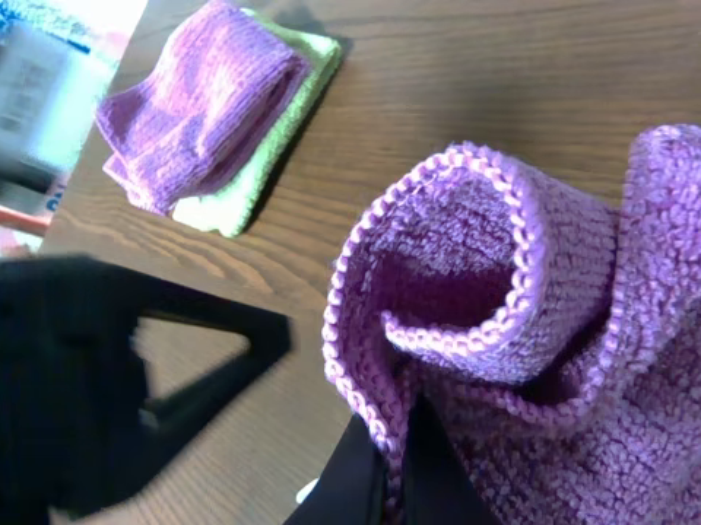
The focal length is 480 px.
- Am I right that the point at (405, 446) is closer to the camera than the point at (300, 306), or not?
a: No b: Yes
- b
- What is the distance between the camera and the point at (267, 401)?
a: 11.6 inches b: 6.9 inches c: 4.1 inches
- a
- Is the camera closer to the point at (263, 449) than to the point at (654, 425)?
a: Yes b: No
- b
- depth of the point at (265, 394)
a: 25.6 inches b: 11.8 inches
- b
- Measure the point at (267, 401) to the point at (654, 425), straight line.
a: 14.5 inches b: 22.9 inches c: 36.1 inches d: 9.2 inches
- d
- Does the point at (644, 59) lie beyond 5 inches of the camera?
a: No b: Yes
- b
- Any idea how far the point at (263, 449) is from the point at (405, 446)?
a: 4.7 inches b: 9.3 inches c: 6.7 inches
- b
